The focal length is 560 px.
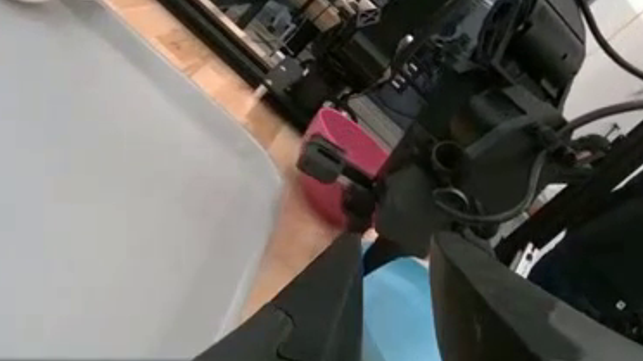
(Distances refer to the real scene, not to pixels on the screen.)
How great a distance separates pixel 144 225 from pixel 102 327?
0.329ft

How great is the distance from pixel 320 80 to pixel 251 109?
100 millimetres

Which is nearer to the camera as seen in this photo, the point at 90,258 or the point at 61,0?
the point at 90,258

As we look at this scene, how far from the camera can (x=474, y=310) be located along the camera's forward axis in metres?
0.077

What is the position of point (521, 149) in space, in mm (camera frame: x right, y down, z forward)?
(135, -21, 370)

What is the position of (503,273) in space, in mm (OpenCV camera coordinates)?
(28, 14, 84)

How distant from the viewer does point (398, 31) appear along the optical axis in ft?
2.153

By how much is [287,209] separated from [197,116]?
0.130m

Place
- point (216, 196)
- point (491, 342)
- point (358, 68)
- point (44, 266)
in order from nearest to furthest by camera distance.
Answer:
point (491, 342) → point (44, 266) → point (216, 196) → point (358, 68)

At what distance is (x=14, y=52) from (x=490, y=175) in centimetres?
36.8

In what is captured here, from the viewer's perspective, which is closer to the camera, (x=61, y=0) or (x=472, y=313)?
(x=472, y=313)

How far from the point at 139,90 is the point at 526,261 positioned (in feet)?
1.862

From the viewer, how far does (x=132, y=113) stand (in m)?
0.498

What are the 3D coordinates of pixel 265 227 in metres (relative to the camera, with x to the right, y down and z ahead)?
(-0.046, 0.039, 0.476)

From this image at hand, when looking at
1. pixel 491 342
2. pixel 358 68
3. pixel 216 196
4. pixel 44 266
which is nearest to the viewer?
pixel 491 342

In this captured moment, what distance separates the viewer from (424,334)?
1.672 ft

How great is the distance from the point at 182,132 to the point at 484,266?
481 mm

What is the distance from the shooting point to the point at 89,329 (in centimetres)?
30.6

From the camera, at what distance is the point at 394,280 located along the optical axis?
507 millimetres

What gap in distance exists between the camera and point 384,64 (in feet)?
2.238

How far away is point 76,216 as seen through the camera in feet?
1.186

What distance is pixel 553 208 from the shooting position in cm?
79.3

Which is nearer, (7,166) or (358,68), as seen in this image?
(7,166)
